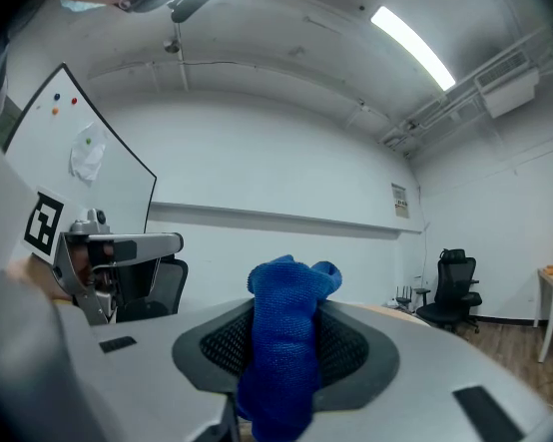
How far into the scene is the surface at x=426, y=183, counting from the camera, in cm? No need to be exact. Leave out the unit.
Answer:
192
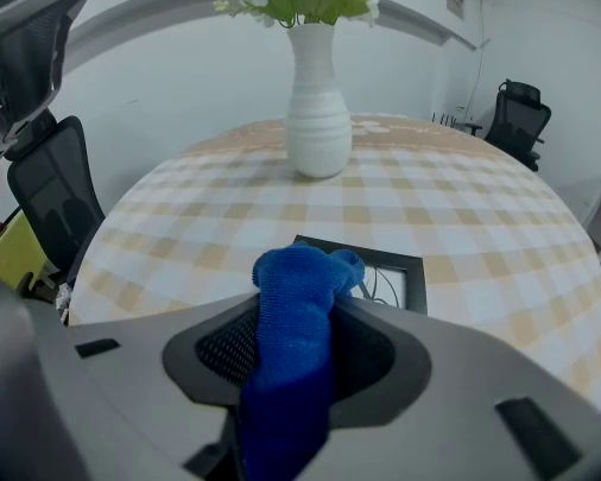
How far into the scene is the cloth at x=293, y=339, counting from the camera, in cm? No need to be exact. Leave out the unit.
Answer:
8
